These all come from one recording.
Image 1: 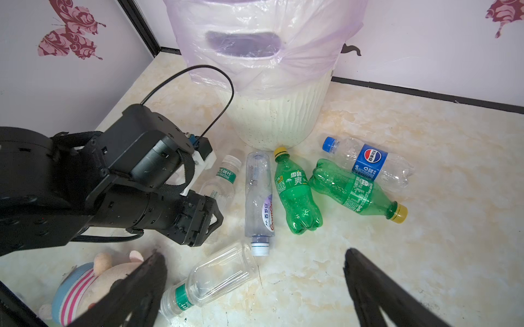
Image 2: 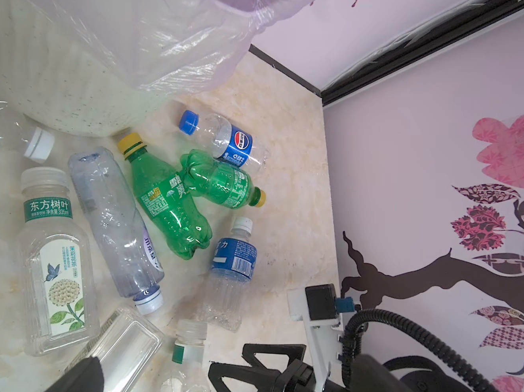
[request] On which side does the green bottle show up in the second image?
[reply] left
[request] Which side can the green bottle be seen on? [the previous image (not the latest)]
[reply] right
